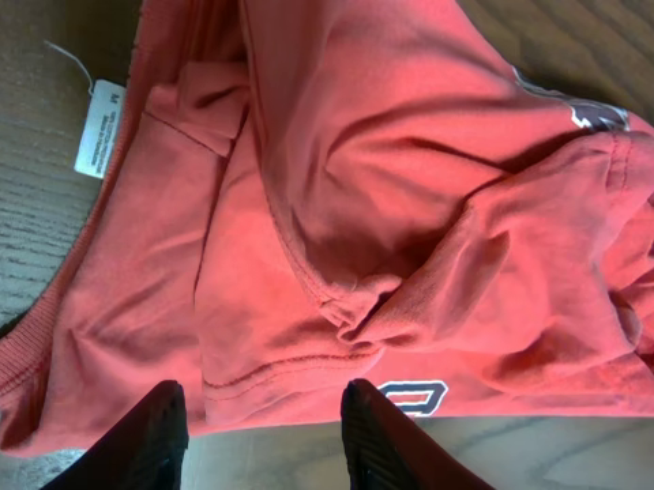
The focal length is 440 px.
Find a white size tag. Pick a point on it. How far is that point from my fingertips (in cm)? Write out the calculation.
Where the fingertips would meet: at (260, 402), depth: about 9.5 cm
White size tag: at (108, 94), depth: about 14.9 cm
Ahead = object depth - fingertip depth = 14.9 - 9.5 = 5.4 cm
Right of the fingertips: about -5.2 cm
Down from the fingertips: about -8.5 cm
Distance = sqrt(ahead^2 + right^2 + down^2) = sqrt(5.4^2 + (-5.2)^2 + (-8.5)^2) = 11.3 cm
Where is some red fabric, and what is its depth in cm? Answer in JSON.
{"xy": [239, 260], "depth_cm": 16.9}
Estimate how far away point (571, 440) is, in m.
0.293
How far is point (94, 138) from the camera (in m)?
0.151
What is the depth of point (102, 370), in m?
0.169
